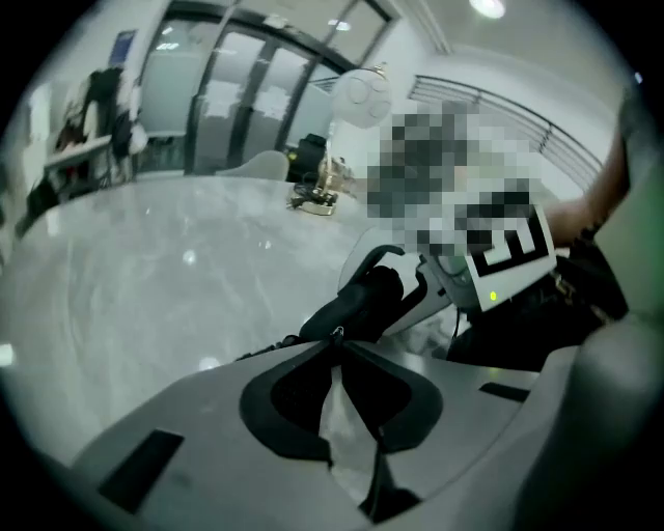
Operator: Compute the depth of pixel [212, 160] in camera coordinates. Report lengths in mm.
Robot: It's roughly 1908 mm from the lens.
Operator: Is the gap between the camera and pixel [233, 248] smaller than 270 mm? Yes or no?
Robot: Yes
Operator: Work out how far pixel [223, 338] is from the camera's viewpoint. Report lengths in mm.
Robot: Pixel [223, 338] sits about 121 mm away.
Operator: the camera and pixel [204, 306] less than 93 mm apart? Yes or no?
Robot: No
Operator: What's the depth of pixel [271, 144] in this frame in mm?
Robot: It's roughly 2302 mm from the lens.
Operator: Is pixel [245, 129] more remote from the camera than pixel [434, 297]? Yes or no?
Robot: Yes
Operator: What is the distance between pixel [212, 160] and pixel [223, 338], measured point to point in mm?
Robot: Somewhere around 3195 mm.
